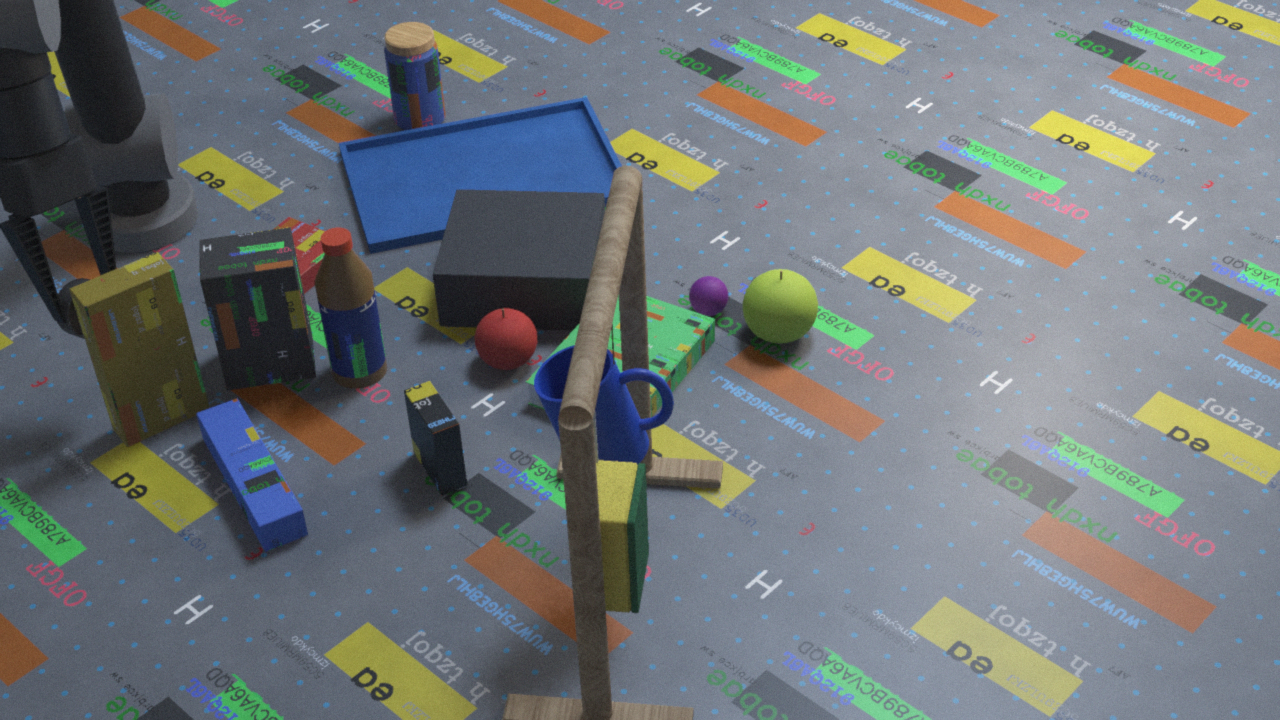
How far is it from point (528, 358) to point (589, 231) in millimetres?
168

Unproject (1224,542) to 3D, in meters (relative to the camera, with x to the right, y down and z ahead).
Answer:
(0.541, 0.169, 1.633)

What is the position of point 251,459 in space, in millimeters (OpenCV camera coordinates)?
(-376, 96, 1706)

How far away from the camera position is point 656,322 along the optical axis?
1.851 metres

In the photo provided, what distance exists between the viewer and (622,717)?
4.882ft

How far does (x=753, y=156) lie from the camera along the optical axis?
213.1 cm

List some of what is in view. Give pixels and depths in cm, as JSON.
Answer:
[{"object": "box", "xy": [436, 438], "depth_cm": 166.1}, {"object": "tray", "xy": [472, 156], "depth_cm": 214.4}]

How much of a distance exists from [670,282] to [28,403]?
692 millimetres

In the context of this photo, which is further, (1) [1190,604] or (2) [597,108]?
(2) [597,108]

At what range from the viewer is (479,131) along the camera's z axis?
7.167 ft

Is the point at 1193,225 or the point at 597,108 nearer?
the point at 1193,225

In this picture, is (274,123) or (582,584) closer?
(582,584)

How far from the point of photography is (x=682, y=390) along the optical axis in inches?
71.47

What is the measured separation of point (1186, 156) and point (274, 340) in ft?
3.579

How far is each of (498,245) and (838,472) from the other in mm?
451

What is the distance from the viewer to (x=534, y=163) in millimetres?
2128

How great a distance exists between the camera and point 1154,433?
5.727 ft

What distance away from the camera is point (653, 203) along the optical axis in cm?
206.4
